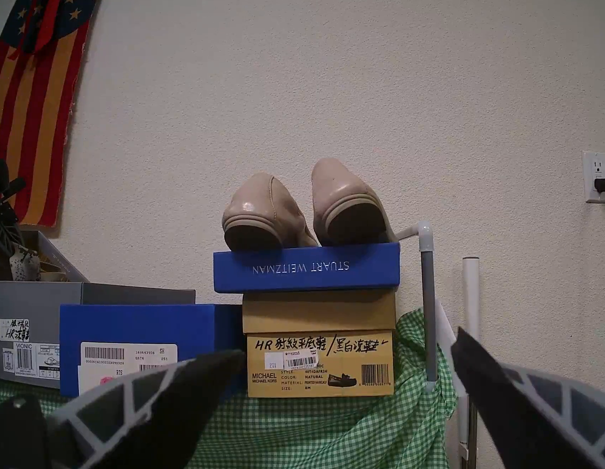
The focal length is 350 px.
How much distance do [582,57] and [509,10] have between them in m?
0.198

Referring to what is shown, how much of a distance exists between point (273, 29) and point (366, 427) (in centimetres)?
75.6

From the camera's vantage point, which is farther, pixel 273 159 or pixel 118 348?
pixel 273 159

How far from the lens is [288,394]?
1.029ft

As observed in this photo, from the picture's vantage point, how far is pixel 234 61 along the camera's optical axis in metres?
0.727

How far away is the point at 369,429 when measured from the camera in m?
0.316

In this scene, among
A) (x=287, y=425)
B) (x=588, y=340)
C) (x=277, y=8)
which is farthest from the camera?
(x=277, y=8)

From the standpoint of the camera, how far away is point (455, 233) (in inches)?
25.16

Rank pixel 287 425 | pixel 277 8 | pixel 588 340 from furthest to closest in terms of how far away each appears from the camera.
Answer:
1. pixel 277 8
2. pixel 588 340
3. pixel 287 425

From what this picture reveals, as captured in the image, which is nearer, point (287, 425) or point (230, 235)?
point (230, 235)

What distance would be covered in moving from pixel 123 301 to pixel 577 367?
809 mm

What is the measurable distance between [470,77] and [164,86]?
637 millimetres

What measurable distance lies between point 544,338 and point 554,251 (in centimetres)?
17.7

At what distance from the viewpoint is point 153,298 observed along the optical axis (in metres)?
0.492

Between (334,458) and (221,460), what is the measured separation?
12.5 cm

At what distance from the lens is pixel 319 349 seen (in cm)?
31.7

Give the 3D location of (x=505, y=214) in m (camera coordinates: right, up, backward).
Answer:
(0.395, 0.045, -0.633)

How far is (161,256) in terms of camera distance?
69.6 cm

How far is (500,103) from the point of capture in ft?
2.166

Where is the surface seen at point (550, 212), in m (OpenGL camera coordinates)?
(0.495, 0.051, -0.623)

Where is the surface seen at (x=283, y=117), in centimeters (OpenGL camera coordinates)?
(-4.0, 23.5, -70.2)

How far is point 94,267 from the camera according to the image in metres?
0.709
